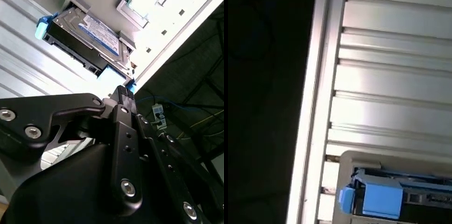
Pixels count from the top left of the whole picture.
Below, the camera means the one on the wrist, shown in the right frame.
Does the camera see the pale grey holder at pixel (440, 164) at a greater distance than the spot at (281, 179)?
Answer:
nope
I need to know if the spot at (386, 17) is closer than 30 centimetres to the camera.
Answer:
nope
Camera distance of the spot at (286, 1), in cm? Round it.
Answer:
126 centimetres from the camera.
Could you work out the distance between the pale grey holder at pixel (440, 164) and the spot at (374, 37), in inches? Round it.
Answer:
roughly 7 inches
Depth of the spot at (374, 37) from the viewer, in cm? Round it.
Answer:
38 centimetres, roughly.
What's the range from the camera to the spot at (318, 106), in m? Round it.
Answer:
Depth: 0.38 metres.
